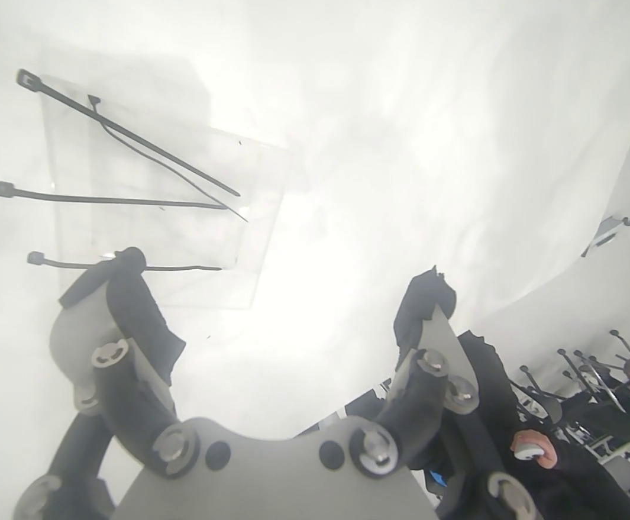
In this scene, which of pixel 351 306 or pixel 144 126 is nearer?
pixel 144 126

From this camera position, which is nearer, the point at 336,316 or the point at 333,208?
the point at 333,208

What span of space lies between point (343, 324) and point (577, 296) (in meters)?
2.908

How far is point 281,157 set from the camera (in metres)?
0.164

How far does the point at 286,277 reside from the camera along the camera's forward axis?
0.210 meters

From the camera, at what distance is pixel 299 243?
200 mm

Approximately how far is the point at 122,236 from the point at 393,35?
0.194 metres

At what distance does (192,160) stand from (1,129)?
8.2 cm

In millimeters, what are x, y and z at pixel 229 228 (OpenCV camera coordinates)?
(-58, -21, 171)

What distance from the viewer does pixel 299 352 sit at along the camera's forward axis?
0.856 feet

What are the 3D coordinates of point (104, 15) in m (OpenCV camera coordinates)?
(-0.089, -0.103, 0.103)

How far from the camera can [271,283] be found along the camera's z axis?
20.7 cm

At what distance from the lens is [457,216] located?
0.257 metres

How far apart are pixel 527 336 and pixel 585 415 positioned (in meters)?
0.804

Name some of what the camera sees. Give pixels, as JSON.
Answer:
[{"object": "clear plate", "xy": [249, 192]}]

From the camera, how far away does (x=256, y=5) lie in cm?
12.5

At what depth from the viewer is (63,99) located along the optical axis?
0.108m

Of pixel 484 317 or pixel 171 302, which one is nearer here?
pixel 171 302
